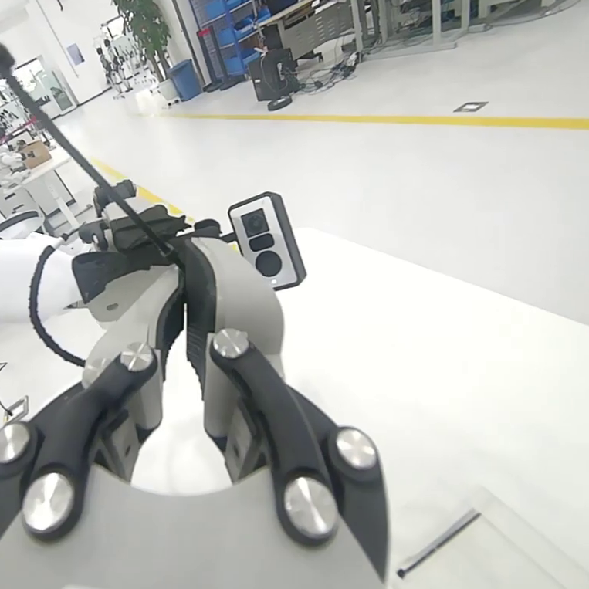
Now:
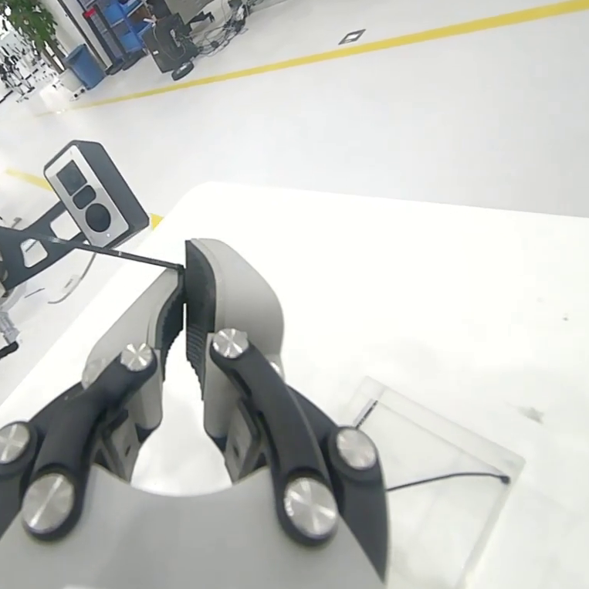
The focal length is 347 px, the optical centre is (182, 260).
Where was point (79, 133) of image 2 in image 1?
[164, 139]
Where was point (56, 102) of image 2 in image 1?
[149, 106]
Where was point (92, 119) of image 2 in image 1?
[178, 129]
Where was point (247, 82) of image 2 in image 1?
[344, 128]
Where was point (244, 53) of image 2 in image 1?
[347, 99]
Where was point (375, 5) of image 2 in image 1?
[503, 79]
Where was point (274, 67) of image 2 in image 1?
[376, 119]
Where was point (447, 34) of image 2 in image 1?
[583, 126]
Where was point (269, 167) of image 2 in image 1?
[350, 219]
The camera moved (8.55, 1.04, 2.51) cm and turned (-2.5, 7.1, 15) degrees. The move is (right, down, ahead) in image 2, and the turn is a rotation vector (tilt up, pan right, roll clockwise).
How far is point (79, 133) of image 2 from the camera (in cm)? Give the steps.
Match in image 1: (164, 139)
Lens distortion: small
With the camera's turn undone = (164, 139) rotated by (2.5, -7.1, -15) degrees = (86, 134)
Shift in x = 86 - 79 = 7 px, too small to triangulate
Depth by eye ~ 401.9 cm
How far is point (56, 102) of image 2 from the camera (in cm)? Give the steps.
Match in image 1: (149, 106)
Lens distortion: small
With the camera's turn undone = (149, 106) rotated by (2.5, -7.1, -15) degrees = (61, 103)
Shift in x = 61 - 56 = 5 px, too small to triangulate
Depth by eye ~ 537.8 cm
